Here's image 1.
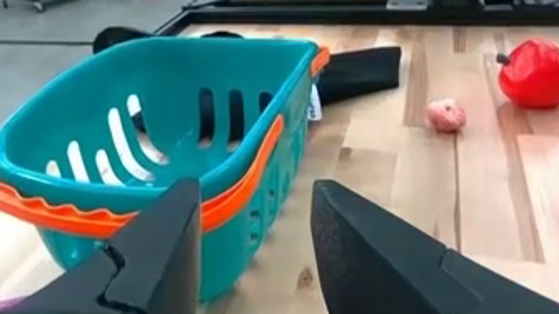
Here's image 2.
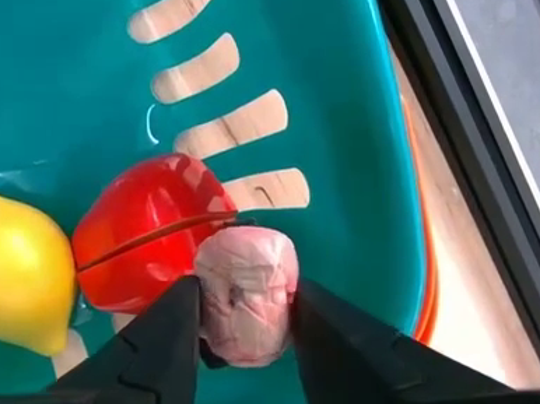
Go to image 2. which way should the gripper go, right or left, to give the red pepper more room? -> right
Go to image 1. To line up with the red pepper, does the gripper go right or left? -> right
